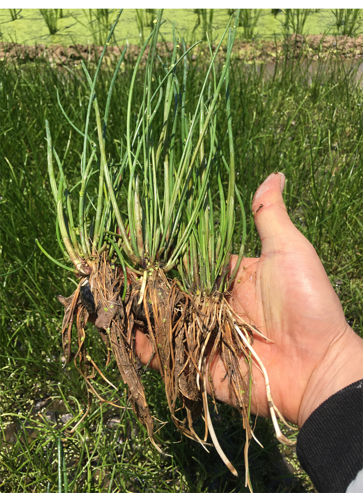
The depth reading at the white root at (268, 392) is 13.4 inches.
